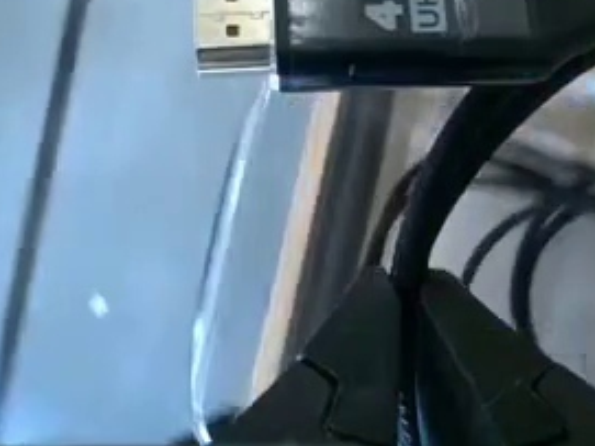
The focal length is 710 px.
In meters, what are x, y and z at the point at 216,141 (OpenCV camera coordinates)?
(-0.173, -0.176, 1.544)

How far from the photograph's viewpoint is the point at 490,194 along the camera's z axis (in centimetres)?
30.7

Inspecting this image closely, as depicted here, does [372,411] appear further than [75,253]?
No

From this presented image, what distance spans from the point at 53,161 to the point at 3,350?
1.685 feet

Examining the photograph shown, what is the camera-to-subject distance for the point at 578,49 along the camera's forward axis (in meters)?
0.087

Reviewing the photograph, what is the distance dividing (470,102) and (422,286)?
27mm

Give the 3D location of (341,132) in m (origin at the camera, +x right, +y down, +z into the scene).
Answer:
(0.021, -0.042, 0.329)

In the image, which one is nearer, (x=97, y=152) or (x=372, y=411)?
(x=372, y=411)

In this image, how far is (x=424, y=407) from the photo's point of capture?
89 mm

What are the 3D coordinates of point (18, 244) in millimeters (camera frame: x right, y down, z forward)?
(-716, 55, 1885)

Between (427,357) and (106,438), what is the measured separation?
1.747m

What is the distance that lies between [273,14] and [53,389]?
6.107 feet

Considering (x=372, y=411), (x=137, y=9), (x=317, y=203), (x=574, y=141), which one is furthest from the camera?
(x=137, y=9)

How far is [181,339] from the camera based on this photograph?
1.583 m

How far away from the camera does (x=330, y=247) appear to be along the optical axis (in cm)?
33.8

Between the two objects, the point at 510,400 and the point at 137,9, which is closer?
the point at 510,400

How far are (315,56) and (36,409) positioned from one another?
6.310 feet

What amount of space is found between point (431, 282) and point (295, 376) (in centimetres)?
3.4

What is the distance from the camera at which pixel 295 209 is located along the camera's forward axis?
0.344 m

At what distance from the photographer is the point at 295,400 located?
6.8 centimetres

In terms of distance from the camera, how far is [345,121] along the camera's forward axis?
329 mm

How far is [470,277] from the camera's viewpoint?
312 mm

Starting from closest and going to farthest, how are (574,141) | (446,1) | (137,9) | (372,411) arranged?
(372,411) < (446,1) < (574,141) < (137,9)
